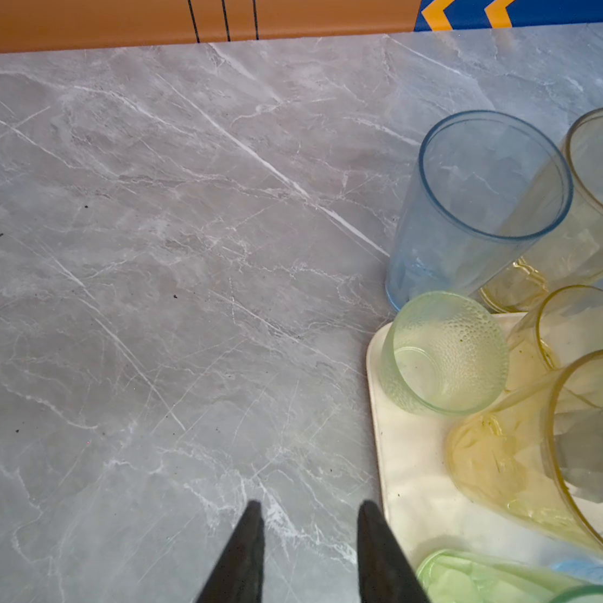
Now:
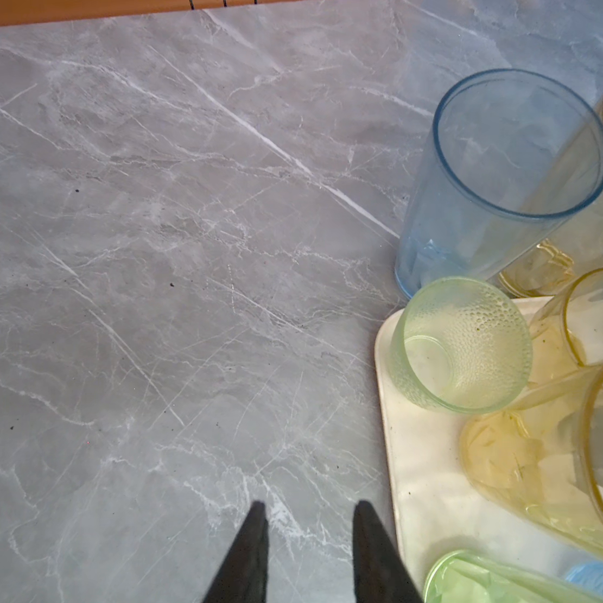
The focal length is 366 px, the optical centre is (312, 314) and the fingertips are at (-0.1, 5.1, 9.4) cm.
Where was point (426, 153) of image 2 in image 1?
[413, 180]
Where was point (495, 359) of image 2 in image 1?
[477, 368]
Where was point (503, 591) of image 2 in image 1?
[483, 575]
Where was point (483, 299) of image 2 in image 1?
[465, 312]
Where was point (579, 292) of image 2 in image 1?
[552, 307]
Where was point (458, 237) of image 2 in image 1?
[442, 256]
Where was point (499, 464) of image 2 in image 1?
[480, 462]
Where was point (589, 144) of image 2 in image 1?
[555, 176]
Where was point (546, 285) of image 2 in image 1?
[523, 300]
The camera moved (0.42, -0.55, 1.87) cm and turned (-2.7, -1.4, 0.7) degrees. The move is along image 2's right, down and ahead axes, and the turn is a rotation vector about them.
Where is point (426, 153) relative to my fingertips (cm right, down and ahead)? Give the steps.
In image 1: (413, 180)
Lens distortion: small
Corrected for the turn = (413, 180) rotated by (2.7, 1.4, -0.7) degrees = (423, 158)
Parallax in y = 158 - 153 = 5 px, too small to triangulate
Depth by eye ≈ 18.2 cm
Right of the camera ≈ 5.7 cm
Down from the camera ≈ -7.5 cm
Offset = (right, down, depth) - fingertips = (5.7, -7.5, 18.2) - (-0.1, 5.1, 9.4) = (5.8, -12.6, 8.8) cm
Between the fingers? no
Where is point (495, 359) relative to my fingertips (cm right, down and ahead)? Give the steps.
In image 1: (477, 368)
Lens distortion: small, but non-square pixels can throw off triangulation
Depth by eye ≈ 22.9 cm
Right of the camera ≈ 11.5 cm
Down from the camera ≈ 2.6 cm
Offset = (right, down, depth) - fingertips = (11.5, 2.6, 22.9) - (-0.1, 5.1, 9.4) = (11.6, -2.5, 13.5) cm
Between the fingers? no
